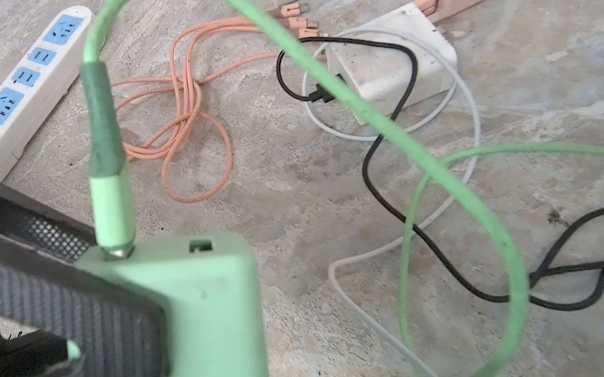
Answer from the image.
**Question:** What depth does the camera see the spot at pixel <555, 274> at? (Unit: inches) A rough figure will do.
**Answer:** 10 in

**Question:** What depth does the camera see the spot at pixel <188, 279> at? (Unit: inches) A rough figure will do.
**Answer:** 3 in

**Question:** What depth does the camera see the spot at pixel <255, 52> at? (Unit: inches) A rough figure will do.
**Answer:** 13 in

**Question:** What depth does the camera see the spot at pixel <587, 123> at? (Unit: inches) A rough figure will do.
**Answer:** 11 in

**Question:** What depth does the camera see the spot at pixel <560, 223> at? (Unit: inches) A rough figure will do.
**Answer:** 10 in

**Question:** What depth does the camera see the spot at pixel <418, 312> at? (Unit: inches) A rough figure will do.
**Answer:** 9 in

